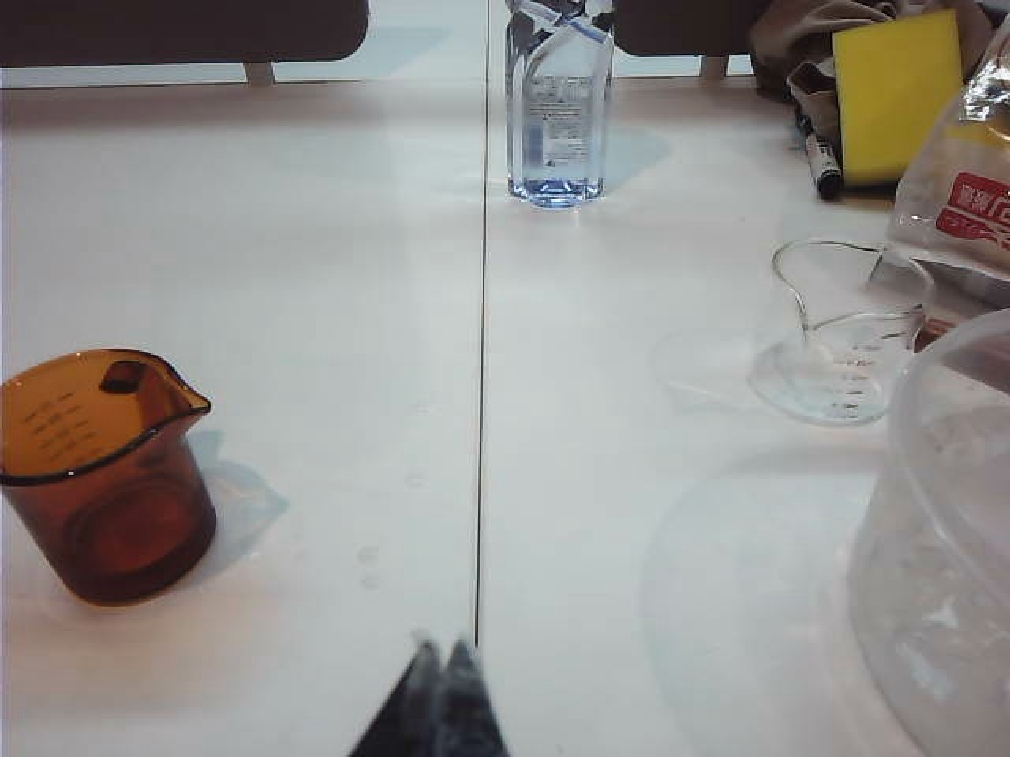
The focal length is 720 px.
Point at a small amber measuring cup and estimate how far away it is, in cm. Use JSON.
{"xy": [100, 475], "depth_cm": 19.4}
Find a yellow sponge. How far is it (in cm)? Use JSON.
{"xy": [892, 87], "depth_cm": 43.6}
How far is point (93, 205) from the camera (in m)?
0.455
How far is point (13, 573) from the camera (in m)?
0.239
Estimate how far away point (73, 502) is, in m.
0.197
